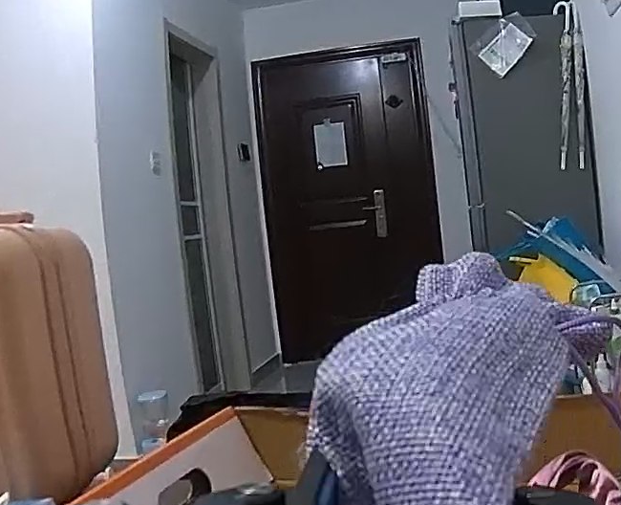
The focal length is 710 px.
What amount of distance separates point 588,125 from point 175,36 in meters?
2.171

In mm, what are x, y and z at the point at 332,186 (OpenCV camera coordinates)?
(147, -444, 4758)

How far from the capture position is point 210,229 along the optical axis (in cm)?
409.9

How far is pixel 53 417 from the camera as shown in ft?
1.669

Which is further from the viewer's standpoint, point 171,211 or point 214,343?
point 214,343

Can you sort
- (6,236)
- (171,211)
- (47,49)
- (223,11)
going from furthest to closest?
(223,11), (171,211), (47,49), (6,236)

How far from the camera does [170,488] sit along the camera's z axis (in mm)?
449

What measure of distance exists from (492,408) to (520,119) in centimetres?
293.3

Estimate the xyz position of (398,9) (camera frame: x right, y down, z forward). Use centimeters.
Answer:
(56.1, -163.2, 454.9)

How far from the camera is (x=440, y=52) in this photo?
14.833 ft

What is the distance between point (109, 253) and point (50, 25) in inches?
39.56

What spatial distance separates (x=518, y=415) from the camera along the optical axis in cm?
11.0

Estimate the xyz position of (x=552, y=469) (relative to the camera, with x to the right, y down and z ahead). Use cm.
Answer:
(12.3, 11.1, 33.9)

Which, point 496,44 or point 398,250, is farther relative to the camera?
point 398,250

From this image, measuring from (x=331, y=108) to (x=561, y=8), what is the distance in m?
2.157

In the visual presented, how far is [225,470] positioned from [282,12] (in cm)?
458.6

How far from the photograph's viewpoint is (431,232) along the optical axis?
4.636 metres

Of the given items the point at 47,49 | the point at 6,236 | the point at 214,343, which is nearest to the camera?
the point at 6,236

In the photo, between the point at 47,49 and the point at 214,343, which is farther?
the point at 214,343

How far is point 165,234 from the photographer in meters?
3.389

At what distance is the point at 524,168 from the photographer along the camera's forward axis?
2.868 meters

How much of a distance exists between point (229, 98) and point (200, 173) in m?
0.588

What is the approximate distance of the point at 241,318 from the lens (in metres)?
4.140
